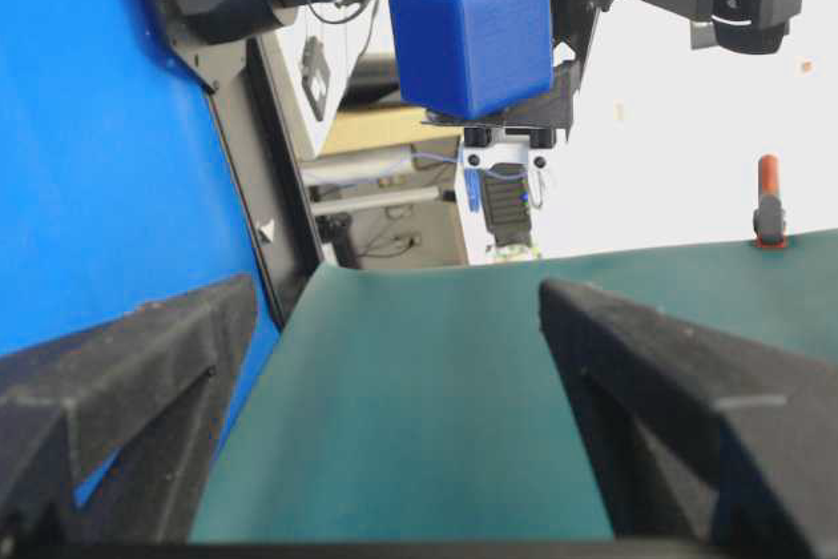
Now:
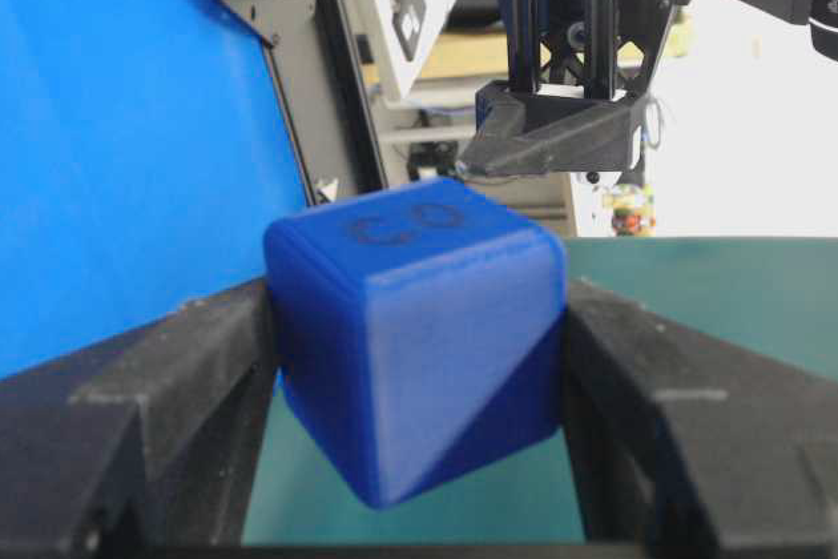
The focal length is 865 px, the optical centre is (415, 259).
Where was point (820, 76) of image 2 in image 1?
[680, 134]
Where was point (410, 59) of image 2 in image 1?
[320, 119]
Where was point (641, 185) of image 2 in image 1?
[529, 245]
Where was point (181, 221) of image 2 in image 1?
[145, 250]
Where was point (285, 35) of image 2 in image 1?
[223, 83]
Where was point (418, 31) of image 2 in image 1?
[325, 93]
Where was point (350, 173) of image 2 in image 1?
[281, 216]
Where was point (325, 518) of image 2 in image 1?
[301, 523]
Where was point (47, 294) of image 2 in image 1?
[38, 309]
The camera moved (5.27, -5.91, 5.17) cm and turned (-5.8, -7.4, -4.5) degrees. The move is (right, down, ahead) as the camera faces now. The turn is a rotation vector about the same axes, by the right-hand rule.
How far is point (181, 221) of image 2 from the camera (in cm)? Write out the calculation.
Same point in image 1: (145, 250)
Lens distortion: small
With the camera's turn undone = (145, 250) rotated by (5.8, 7.4, 4.5) degrees = (267, 147)
Disparity in x = 267 - 181 = 86 px
Pixels from centre = 267 - 415 = -148 px
Depth = (focal length * move right - pixels from centre * move ahead) / disparity = (865 * 5.27 - (-148) * 5.17) / 86 = (4558.55 - (-765.16)) / 86 = 5323.71 / 86 = 61.9 cm
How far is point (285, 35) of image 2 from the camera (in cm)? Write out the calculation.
Same point in image 1: (223, 83)
Lens distortion: small
With the camera's turn undone = (223, 83) rotated by (5.8, 7.4, 4.5) degrees = (352, -17)
Disparity in x = 352 - 285 = 67 px
Pixels from centre = 352 - 415 = -63 px
Depth = (focal length * move right - pixels from centre * move ahead) / disparity = (865 * 5.27 - (-63) * 5.17) / 67 = (4558.55 - (-325.71)) / 67 = 4884.26 / 67 = 72.9 cm
